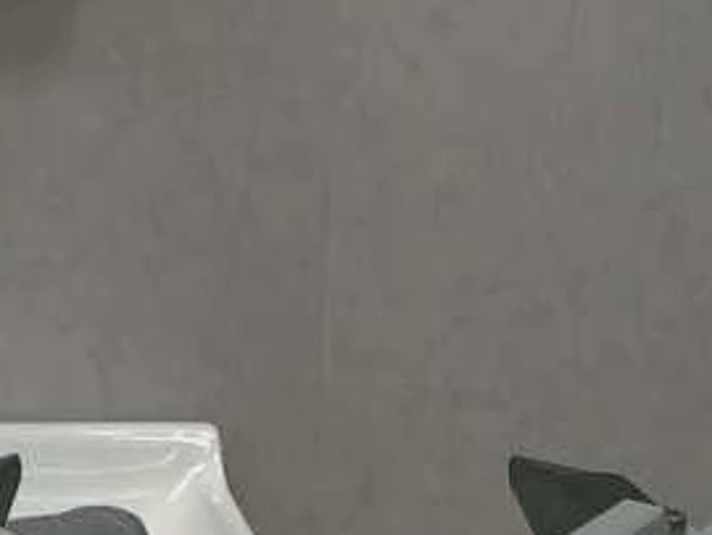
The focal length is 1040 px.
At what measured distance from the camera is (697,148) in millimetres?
834

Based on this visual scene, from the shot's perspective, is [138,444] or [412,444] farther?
[412,444]

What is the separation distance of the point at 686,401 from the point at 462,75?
1.042 ft

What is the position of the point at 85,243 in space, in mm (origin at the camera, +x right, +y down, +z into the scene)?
(-186, -16, 692)

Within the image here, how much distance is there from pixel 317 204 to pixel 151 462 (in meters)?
0.216

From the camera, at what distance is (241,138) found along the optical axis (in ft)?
2.360

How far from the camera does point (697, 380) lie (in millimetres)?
854

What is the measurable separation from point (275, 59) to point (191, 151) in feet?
0.291

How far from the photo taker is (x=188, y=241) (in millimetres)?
715

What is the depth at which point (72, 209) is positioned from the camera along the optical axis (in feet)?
2.253

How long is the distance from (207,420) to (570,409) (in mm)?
284

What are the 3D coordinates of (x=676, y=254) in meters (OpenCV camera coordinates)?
(0.245, -0.011, 0.837)

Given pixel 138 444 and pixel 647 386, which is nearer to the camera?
pixel 138 444

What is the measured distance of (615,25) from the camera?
80.1 cm

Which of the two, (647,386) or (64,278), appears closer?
(64,278)

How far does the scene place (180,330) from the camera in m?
0.720

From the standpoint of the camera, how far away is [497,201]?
2.579 ft

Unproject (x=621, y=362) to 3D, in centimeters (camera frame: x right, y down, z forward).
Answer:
(20.1, 7.3, 83.2)

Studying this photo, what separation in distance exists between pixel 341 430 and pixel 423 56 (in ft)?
0.918

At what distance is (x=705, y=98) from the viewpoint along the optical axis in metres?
0.832

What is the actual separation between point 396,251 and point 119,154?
8.42 inches
